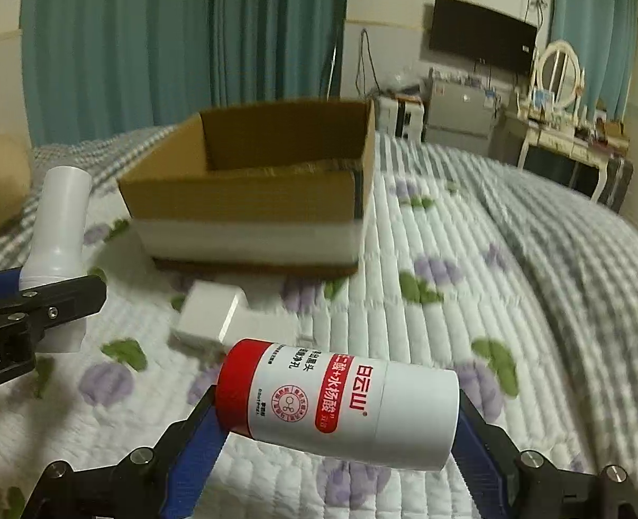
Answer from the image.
> Is the red cap at (x=241, y=387) nearer to the camera than the spot at pixel (x=210, y=356), or the other way round? Answer in a sentence.
The red cap at (x=241, y=387) is nearer the lens.
> How far off is the adapter at (x=217, y=319) from the box at (x=259, y=186)? Tell me briefly.
Approximately 104 mm.
> I'm wondering how far the red cap at (x=241, y=387) is from the checked blanket at (x=603, y=292). Tell me briefly.
Looks like 292 mm.
> Determine whether the checked blanket at (x=603, y=292) is located at a distance greater than 130 mm from the camera. (yes/no)
Yes
> Does the spot at pixel (x=308, y=293) appear deeper in the image than the box at (x=259, y=186)? (yes/no)
Yes
> camera to the adapter at (x=217, y=319) distance pls
Answer in a sentence.
I'd estimate 241 mm.
> Find the depth of the spot at pixel (x=327, y=358). Tell me briefly.
Roughly 98 mm.
